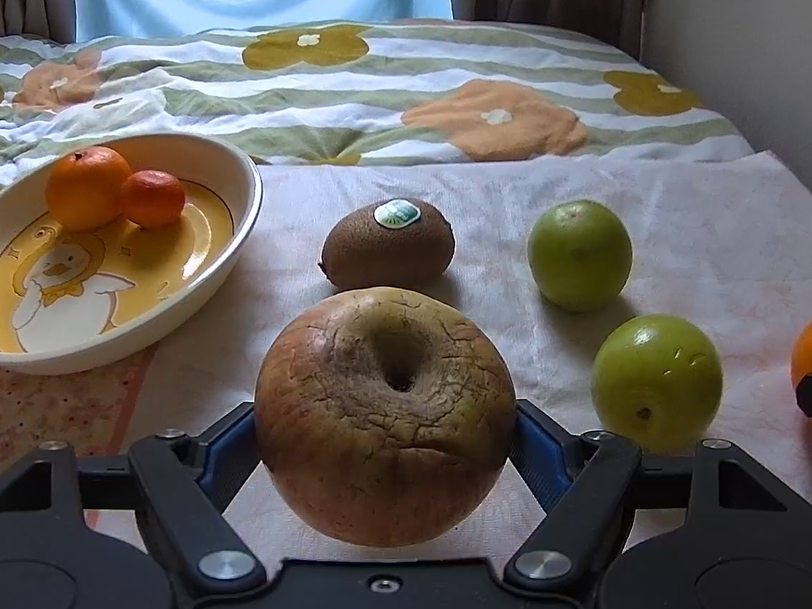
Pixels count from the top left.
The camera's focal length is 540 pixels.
Operator: Grasp planning: width of the wrinkled brown apple?
Robot: 6.1 centimetres
Operator: Work out how far the kiwi at <406, 252> is from the wrinkled brown apple at <386, 404>.
Robot: 13.7 centimetres
Operator: Between the kiwi and the wrinkled brown apple, which is nearer the lens?
Robot: The wrinkled brown apple
Operator: In this picture, how far from the camera is the medium orange at <82, 187>?
Robot: 26.8 centimetres
Operator: What depth would a depth sensor at the camera report for the bowl?
Robot: 25.2 centimetres
